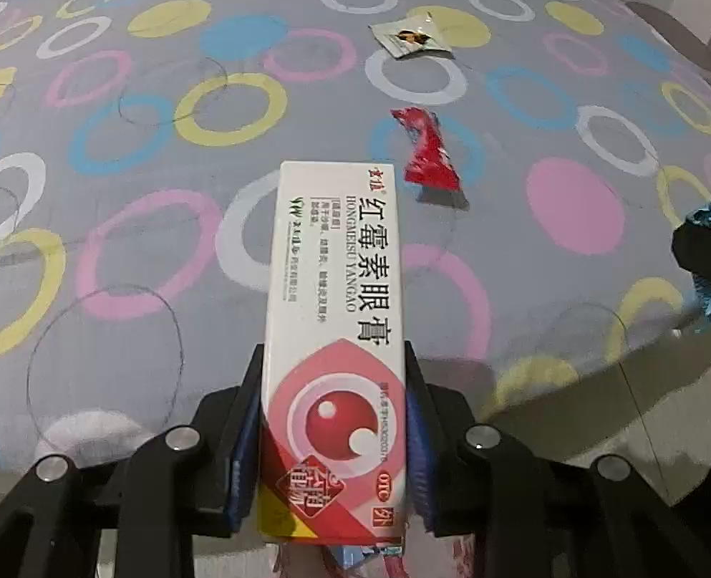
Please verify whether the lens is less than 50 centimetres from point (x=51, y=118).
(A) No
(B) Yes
B
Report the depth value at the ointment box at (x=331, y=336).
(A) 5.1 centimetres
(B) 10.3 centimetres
B
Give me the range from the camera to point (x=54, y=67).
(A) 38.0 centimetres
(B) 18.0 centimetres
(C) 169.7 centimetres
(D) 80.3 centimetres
A
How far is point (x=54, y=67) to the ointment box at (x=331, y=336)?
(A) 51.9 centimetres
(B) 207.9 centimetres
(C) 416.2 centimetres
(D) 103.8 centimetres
A
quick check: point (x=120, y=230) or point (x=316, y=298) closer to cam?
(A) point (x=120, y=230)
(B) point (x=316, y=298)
B
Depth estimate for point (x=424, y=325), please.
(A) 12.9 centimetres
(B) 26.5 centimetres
B
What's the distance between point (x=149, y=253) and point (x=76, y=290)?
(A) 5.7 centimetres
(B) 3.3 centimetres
A
